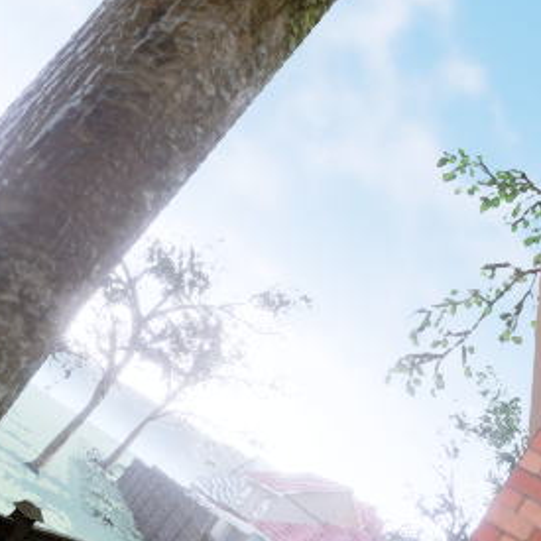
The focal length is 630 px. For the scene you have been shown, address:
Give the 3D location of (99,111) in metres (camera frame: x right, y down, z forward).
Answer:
(-0.49, -0.44, 2.00)

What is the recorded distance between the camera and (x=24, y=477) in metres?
25.1

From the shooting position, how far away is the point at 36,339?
195 centimetres

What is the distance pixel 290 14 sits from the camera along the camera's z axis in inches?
89.8

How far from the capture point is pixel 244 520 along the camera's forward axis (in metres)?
40.4

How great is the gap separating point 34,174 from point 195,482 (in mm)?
67039

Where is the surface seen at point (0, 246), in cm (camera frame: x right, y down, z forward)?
(-75, -4, 188)

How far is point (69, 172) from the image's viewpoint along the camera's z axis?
1953 millimetres

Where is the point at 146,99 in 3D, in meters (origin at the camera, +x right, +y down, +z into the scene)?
(-0.36, -0.48, 2.03)

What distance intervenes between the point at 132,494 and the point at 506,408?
85.5 ft

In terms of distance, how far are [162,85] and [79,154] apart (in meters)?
0.32

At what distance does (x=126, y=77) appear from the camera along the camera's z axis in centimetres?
203

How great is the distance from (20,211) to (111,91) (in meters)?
0.44

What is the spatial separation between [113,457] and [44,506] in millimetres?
29201

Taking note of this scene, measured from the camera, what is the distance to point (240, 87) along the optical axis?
7.27 feet

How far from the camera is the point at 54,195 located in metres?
1.93

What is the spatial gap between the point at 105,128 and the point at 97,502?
3296 cm

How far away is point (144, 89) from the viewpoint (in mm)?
2035
